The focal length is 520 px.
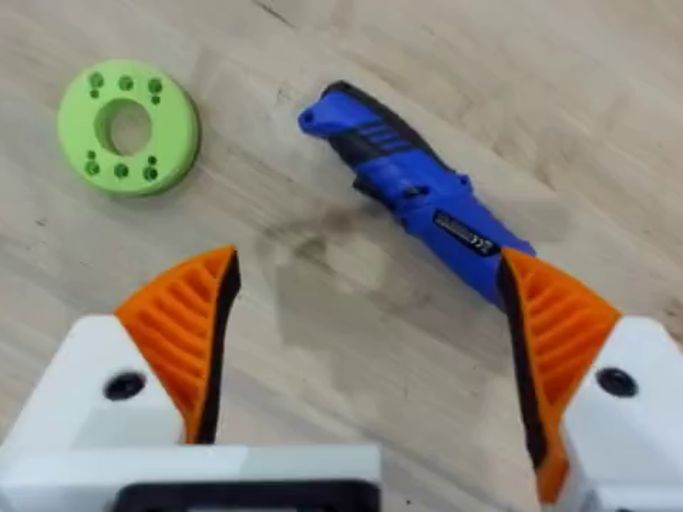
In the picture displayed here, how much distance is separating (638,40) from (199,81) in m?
0.32

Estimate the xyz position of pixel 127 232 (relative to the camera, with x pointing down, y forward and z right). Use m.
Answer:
(-0.017, 0.377, -0.153)

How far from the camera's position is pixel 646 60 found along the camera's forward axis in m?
0.37

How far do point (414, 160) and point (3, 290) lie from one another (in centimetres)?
30.5

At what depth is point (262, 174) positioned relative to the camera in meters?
0.37

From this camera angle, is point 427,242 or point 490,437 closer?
point 427,242

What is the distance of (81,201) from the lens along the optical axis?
1.229 ft

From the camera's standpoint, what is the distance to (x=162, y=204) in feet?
1.23

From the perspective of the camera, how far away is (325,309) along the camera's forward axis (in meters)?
0.38

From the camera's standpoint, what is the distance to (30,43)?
363 millimetres

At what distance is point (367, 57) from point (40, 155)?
24.0cm

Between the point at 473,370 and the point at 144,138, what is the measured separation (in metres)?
0.29

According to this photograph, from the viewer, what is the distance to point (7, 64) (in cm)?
36.5

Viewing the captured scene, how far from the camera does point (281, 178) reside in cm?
37.4

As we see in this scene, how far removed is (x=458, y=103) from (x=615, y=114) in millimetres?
116

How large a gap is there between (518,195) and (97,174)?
297mm

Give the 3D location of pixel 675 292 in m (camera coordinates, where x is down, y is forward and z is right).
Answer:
(0.027, 0.384, 0.252)

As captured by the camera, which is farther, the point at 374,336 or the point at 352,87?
the point at 374,336

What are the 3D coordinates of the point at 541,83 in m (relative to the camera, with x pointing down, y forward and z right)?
(-0.125, 0.369, 0.144)

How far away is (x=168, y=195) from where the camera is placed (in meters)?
0.37

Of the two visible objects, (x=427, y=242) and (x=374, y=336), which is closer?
(x=427, y=242)
